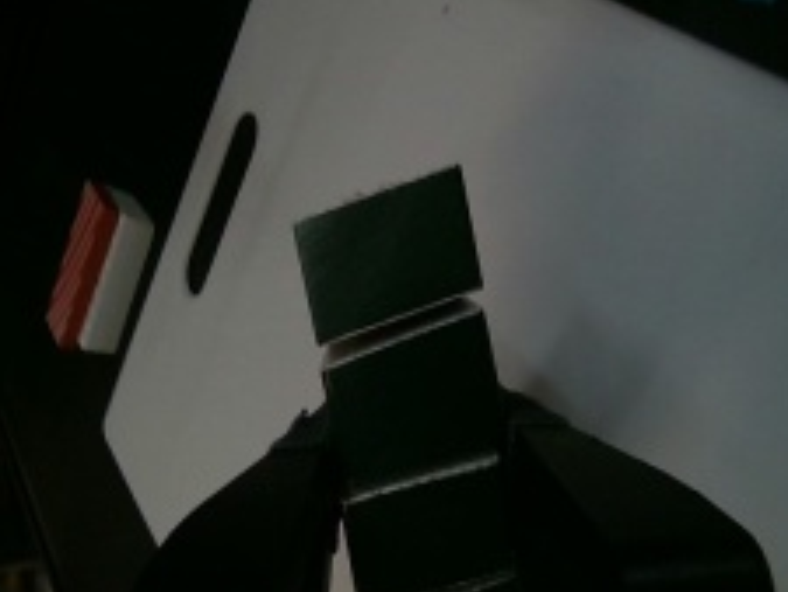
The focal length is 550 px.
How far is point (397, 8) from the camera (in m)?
0.239
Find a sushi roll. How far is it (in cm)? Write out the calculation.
Position in the image: (394, 257)
Opposite edges: (307, 283), (469, 227)
Size in the image = √((469 - 307)² + (283 - 227)²) = 171 px
Physical size ≈ 3.4 cm
Distance = focal length · physical size / size in the image = 550 · 3.4 / 171 = 10.9 cm
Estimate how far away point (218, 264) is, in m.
0.295
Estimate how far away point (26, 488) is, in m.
0.398
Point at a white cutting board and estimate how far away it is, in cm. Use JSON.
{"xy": [604, 222], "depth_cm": 18.2}
